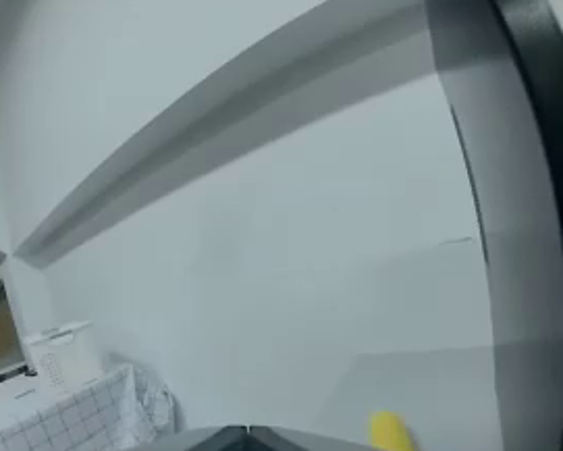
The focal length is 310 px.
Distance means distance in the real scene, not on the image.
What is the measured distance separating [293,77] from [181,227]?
55.8 cm

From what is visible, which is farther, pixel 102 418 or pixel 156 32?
pixel 102 418

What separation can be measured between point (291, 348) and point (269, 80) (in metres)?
0.709

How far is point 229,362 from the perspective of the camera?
0.934m

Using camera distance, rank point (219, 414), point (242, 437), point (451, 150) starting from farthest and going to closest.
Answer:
point (219, 414) > point (451, 150) > point (242, 437)

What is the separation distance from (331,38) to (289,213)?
416 millimetres

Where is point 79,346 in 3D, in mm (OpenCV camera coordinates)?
(-745, 430, 965)

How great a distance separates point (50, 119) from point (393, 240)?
4.578ft

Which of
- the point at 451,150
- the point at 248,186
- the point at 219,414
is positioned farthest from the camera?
the point at 219,414

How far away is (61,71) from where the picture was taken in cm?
106.7

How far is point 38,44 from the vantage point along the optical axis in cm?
119.2

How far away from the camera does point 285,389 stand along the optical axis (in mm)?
833

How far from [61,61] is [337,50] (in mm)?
1114

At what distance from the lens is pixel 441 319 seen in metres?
0.627

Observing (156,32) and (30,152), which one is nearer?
(156,32)

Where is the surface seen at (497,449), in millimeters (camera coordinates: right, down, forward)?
(278, 264, 292)

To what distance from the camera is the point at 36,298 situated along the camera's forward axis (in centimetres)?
167.5

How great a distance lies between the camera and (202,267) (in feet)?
3.133

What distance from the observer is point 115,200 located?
1.165 metres

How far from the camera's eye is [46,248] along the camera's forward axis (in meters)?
1.592

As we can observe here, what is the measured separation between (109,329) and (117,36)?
3.996 feet

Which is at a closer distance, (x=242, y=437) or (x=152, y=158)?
(x=242, y=437)

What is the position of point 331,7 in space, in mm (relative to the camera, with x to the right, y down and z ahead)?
(101, -423, 564)
